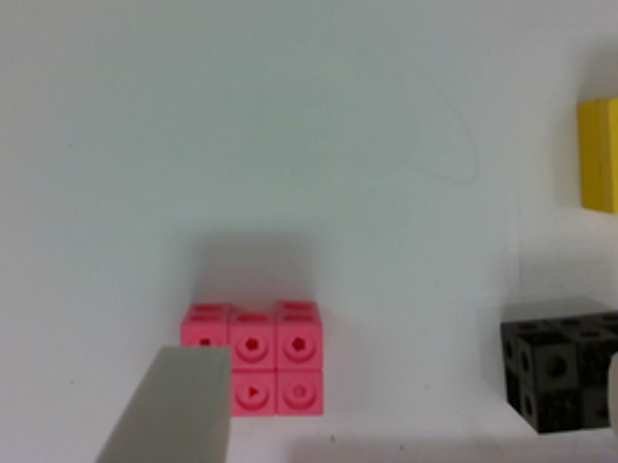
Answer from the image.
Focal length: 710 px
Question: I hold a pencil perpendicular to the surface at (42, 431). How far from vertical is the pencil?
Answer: 0 degrees

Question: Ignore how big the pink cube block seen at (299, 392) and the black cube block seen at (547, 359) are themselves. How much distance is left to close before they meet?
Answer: 8.4 centimetres

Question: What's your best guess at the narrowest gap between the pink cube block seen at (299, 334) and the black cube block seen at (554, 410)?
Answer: 8.7 centimetres

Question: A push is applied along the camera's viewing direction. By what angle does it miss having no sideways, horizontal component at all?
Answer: 8 degrees

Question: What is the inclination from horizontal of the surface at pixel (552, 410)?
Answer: 3 degrees

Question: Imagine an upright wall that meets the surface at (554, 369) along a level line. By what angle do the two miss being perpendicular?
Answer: 4 degrees

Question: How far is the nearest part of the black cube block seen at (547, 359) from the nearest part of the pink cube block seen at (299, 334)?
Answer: 8.3 centimetres

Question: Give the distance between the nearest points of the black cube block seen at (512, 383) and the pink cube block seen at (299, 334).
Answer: 8.9 centimetres

